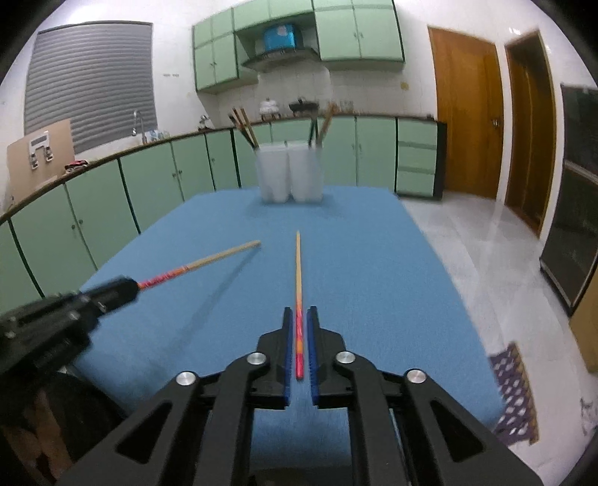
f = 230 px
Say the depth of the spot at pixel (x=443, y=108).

~1.749 m

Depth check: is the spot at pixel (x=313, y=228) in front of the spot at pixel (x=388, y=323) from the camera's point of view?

no

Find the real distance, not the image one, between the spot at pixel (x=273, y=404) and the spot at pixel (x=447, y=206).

~2.291 m

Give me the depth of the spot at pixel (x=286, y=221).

~0.409 m

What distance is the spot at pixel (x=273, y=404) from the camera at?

~0.066 m

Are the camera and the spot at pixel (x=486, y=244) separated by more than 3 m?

no

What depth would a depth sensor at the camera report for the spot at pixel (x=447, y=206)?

~1.804 m

